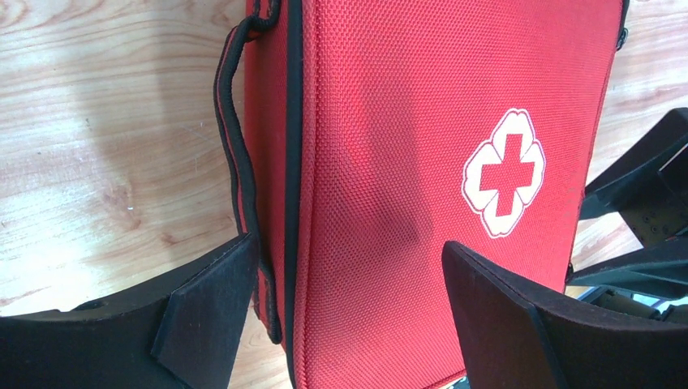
Input: In terms of depth, which comes first from the camera: the point at [294, 115] or the point at [504, 27]?
Output: That would be the point at [294, 115].
Input: In terms of depth, which comes first from the camera: the point at [164, 130] or the point at [563, 290]?
Output: That would be the point at [164, 130].
Input: In terms of depth, which comes first from the camera: the point at [481, 298] or the point at [548, 98]?
Output: That would be the point at [481, 298].
Input: The point at [504, 27] from the point at [481, 298], distance? Measure in centimeters. A rough figure will do.
Output: ~12 cm
Input: Need depth of the point at [436, 250] from the camera. Measure in centimeters. A rough figure will do.
Output: Looks like 16 cm.
